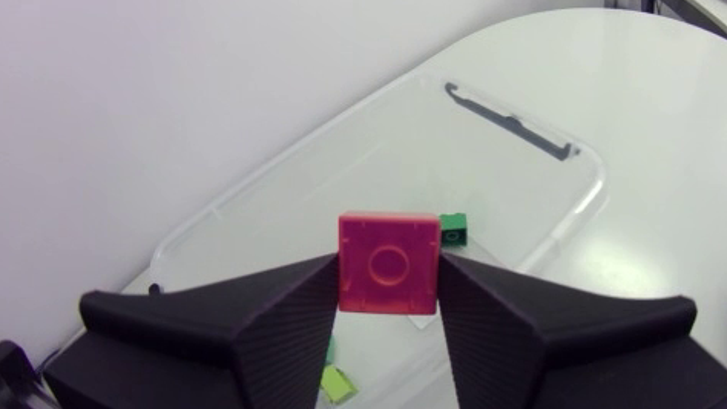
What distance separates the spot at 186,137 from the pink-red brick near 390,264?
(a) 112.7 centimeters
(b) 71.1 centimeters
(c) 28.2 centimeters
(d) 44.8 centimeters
d

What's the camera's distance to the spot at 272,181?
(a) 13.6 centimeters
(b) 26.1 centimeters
b

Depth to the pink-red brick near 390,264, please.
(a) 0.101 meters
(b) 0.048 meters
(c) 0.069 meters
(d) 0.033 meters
a

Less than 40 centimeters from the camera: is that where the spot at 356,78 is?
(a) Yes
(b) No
b

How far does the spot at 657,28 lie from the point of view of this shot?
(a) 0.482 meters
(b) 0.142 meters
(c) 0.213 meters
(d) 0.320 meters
a

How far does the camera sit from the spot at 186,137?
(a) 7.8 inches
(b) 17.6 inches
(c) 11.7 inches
b

